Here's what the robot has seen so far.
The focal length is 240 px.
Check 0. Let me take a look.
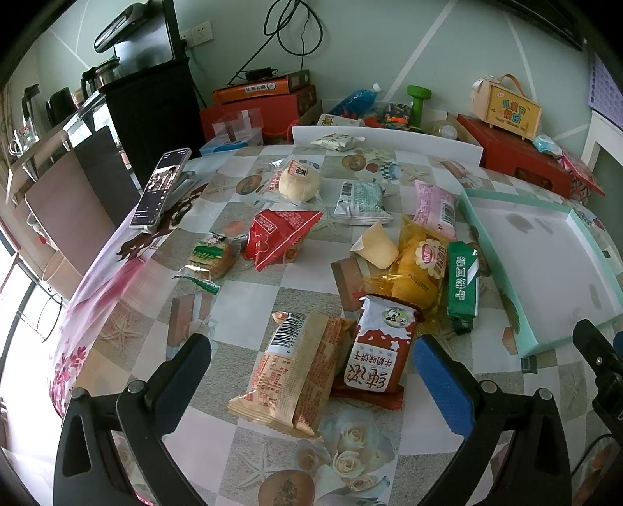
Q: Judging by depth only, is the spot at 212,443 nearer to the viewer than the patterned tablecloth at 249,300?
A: yes
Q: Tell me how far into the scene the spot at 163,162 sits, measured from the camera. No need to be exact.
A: 35 cm
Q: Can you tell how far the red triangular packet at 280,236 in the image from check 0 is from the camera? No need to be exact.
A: 21 cm
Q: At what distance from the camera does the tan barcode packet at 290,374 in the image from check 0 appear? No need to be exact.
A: 13 cm
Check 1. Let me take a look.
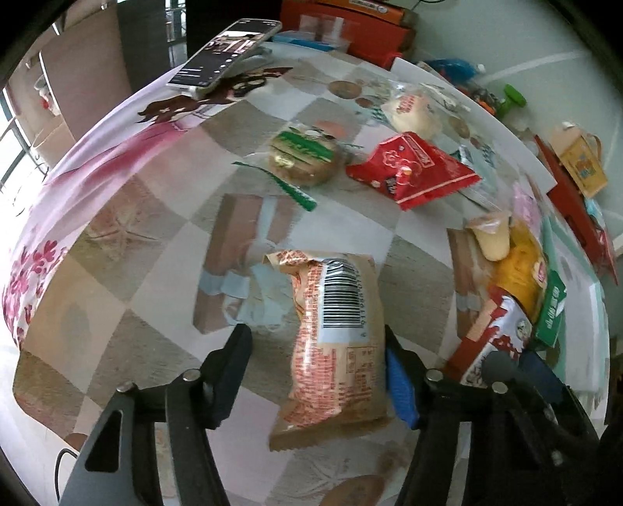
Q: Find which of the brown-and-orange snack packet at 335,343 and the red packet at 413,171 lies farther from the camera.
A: the red packet
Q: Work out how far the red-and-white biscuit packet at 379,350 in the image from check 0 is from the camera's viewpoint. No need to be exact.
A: 15 cm
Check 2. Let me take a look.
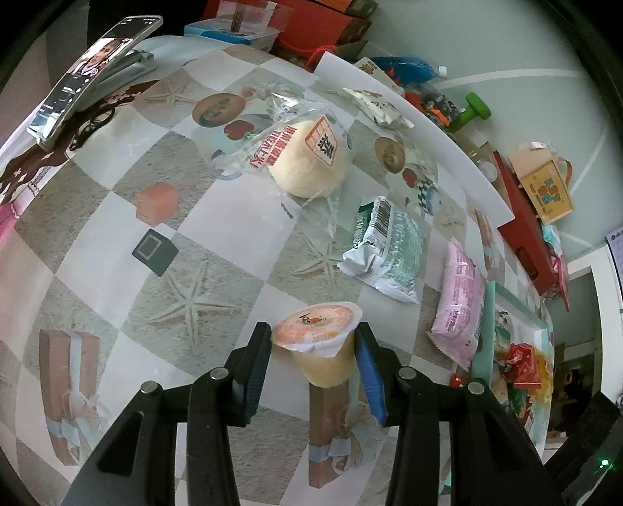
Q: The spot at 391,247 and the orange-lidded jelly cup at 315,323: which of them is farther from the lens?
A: the spot at 391,247
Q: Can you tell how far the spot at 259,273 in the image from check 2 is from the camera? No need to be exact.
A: 14 cm
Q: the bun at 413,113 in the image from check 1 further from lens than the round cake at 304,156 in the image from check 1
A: yes
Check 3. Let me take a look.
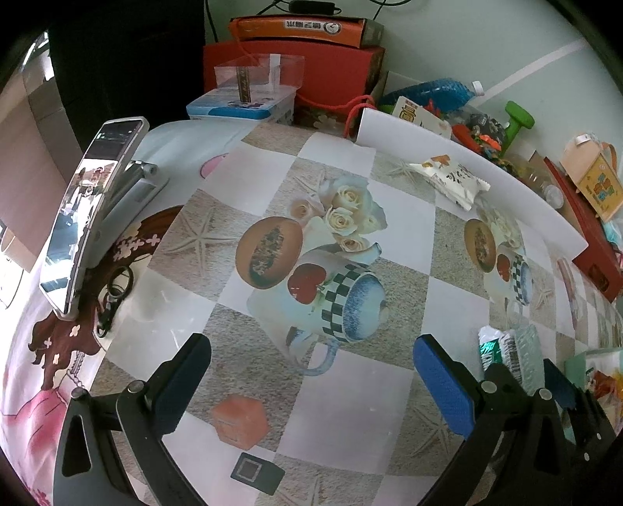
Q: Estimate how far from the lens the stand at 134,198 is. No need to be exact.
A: 16 cm
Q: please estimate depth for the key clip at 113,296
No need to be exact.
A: 12 cm
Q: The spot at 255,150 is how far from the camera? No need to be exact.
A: 19 cm
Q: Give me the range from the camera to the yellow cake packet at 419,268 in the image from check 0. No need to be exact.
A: 18 cm
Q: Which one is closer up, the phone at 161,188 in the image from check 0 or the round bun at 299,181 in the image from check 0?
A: the round bun
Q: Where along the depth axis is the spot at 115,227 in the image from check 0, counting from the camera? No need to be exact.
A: 65 cm
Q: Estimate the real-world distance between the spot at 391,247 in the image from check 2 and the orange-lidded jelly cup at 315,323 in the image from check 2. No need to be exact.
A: 7 cm
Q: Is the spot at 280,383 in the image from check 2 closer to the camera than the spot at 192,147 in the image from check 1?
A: yes
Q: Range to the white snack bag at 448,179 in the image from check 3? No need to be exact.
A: 17 cm
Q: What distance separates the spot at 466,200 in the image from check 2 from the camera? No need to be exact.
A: 27 cm
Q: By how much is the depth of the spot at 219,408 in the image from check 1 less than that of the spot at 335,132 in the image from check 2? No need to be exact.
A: 8 cm
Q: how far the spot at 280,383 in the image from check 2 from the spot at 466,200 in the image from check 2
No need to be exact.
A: 32 cm
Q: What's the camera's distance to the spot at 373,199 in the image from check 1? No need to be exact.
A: 17 cm
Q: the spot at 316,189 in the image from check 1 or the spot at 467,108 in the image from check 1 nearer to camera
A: the spot at 316,189 in the image from check 1
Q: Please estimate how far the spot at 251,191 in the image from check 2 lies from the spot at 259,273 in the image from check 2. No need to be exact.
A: 6 cm
